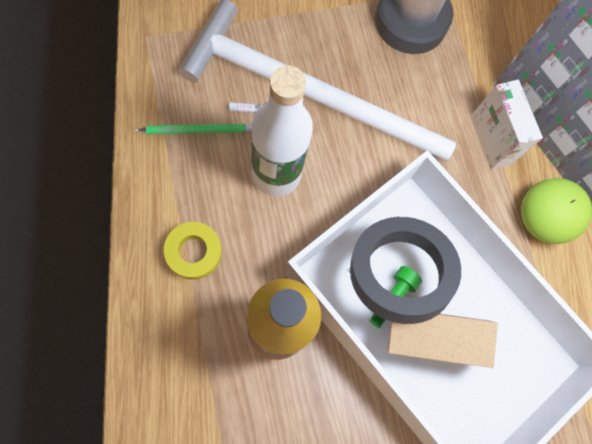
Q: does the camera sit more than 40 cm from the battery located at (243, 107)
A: yes
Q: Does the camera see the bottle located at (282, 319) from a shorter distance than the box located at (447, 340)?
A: yes
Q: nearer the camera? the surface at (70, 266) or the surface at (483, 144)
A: the surface at (483, 144)
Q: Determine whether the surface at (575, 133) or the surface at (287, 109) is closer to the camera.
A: the surface at (287, 109)
